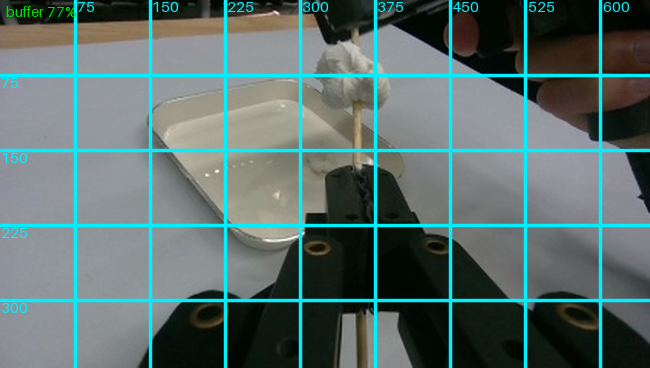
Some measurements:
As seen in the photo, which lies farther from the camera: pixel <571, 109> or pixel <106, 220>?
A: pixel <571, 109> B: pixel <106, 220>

B

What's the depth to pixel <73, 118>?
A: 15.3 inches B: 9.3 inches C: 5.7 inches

B

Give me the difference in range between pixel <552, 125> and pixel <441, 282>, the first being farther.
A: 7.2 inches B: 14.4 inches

B

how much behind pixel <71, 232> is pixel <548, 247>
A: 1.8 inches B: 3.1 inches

B

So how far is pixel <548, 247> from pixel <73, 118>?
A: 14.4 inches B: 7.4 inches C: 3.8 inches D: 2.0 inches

A

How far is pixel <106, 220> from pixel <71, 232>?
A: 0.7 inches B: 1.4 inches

A

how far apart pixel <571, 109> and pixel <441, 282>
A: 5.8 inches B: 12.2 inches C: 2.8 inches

A

